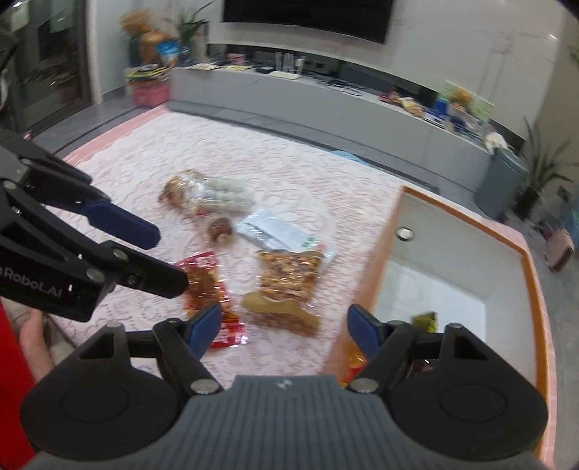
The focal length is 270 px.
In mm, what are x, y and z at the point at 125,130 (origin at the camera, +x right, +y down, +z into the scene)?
(-436, -308, 596)

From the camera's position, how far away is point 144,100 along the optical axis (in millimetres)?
1821

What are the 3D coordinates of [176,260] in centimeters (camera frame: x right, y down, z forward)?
(-14.2, 2.1, 33.3)

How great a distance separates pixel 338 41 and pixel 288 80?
461mm

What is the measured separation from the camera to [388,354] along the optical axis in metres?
0.071

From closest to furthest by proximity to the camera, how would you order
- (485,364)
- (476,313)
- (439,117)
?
(485,364) → (476,313) → (439,117)

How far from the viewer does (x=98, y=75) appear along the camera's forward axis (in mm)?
1771

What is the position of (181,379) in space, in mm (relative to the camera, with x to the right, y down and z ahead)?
(-25, 33, 57)

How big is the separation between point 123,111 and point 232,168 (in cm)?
202.6

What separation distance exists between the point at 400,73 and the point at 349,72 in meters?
0.363

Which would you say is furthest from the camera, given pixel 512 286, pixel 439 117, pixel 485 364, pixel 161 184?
pixel 439 117

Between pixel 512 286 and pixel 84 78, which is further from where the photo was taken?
pixel 84 78

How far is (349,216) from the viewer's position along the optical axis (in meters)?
0.439

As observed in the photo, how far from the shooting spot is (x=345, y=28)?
4.169 feet

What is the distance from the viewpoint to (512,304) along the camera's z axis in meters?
0.258

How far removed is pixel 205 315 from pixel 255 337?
17.9 centimetres

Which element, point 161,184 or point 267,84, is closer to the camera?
point 161,184

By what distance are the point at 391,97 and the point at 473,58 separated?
0.675 m

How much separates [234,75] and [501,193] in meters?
1.881

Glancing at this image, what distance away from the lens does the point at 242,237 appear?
0.374m

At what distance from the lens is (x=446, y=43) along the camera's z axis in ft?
3.682

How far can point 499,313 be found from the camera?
0.284 metres

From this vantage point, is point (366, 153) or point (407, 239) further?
point (366, 153)
